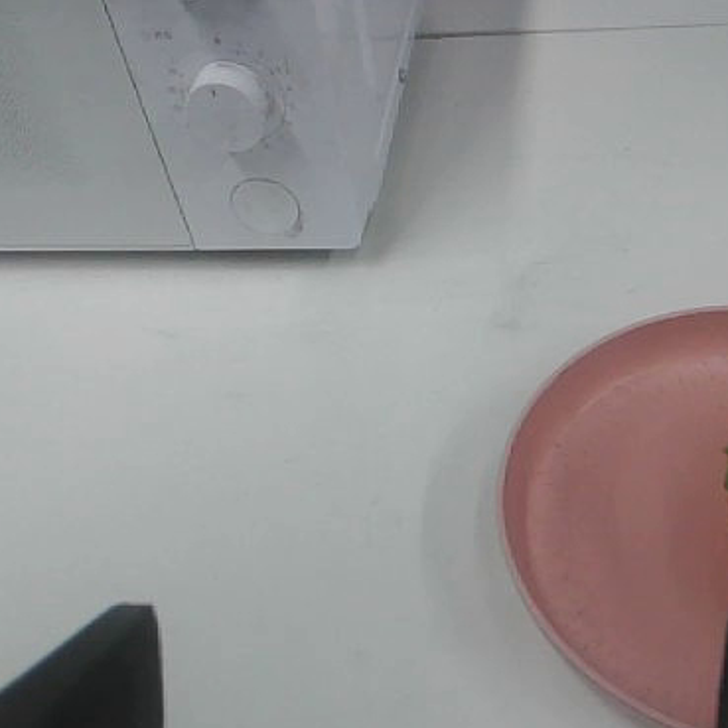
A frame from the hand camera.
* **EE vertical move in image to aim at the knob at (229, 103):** Up.
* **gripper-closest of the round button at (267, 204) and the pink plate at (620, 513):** The pink plate.
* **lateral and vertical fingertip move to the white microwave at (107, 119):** Left 6 inches, up 1 inch.
